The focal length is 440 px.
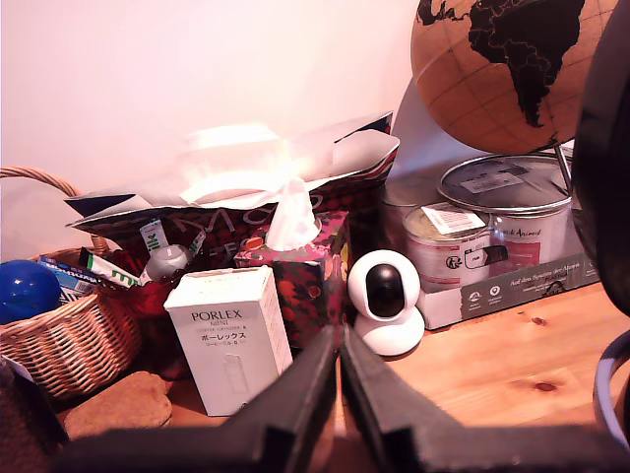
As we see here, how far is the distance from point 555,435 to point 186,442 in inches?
1.82

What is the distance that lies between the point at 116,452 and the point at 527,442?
0.166 feet

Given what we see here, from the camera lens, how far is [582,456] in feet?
0.170

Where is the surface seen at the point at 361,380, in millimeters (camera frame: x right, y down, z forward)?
(9, 31, 96)

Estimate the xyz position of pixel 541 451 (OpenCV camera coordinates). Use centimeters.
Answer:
(2.7, 2.6, 5.3)

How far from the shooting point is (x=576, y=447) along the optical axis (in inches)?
2.10

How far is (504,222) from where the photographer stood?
0.432 m

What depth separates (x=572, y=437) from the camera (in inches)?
2.17

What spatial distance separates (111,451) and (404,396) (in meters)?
0.054

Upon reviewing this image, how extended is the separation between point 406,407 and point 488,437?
0.098 ft

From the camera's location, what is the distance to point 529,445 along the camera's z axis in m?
0.054

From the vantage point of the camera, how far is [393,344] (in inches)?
16.01

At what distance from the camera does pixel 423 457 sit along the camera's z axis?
53mm

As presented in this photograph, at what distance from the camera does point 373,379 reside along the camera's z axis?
9.6 cm
